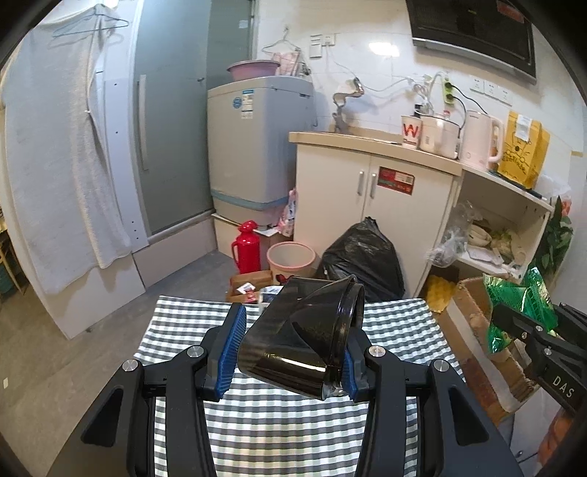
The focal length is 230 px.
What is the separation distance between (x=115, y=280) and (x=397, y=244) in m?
1.402

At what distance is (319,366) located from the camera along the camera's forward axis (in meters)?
0.080

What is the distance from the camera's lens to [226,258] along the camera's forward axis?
1485 mm

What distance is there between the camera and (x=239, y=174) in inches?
43.48

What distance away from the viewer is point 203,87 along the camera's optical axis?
100.7 cm

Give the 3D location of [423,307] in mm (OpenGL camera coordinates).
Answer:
(295, -119, -406)

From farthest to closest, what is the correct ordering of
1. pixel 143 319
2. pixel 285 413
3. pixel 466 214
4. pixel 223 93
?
pixel 143 319
pixel 223 93
pixel 466 214
pixel 285 413

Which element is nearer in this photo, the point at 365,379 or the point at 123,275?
the point at 365,379

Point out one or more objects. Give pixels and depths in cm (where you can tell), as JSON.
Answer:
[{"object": "green sachet pack", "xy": [514, 297]}, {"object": "open cardboard box", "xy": [473, 330]}, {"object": "table", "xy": [294, 422], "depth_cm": 24.1}]

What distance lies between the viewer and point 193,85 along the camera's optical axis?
3.132ft

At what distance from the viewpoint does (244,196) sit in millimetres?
1144

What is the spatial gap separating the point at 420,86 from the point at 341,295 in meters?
1.236

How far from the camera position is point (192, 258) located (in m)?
1.416

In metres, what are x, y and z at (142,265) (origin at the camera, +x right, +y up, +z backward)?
(-0.818, -0.079, -1.124)

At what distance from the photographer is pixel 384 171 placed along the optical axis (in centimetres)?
77.6

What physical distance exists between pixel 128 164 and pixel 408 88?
1.483 metres

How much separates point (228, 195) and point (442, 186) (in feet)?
3.480

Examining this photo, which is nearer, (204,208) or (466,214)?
(466,214)
